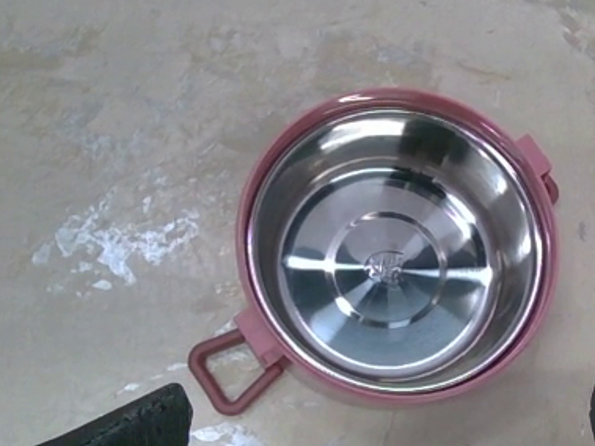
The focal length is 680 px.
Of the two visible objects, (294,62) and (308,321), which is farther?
(294,62)

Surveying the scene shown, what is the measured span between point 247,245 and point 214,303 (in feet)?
0.201

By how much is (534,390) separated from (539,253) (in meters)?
0.083

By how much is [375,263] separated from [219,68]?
0.139 metres

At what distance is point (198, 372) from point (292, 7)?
0.214 meters

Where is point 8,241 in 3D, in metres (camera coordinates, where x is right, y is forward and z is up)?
(-0.138, 0.364, -0.010)

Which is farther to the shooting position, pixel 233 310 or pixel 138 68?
pixel 138 68

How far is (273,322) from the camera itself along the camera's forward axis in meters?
0.294

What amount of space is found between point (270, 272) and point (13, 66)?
183 mm

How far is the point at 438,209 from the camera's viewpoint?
353 millimetres

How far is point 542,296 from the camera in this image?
11.38 inches

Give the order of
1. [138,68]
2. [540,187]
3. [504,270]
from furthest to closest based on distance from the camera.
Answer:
[138,68] > [504,270] > [540,187]

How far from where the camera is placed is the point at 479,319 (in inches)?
13.50

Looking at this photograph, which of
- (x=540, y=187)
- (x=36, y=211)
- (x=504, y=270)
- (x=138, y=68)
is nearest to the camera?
(x=540, y=187)

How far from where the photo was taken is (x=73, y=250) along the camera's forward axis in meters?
0.362

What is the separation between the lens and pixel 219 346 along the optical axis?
1.126 feet

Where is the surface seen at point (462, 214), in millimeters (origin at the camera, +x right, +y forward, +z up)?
(87, 349, 5)

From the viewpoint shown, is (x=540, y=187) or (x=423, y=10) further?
(x=423, y=10)

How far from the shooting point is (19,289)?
357 millimetres

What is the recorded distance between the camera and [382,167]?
13.71 inches

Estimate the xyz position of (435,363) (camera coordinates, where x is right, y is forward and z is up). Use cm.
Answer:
(7.1, 34.1, -7.3)

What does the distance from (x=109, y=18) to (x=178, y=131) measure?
0.251 ft

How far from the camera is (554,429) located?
1.081 ft
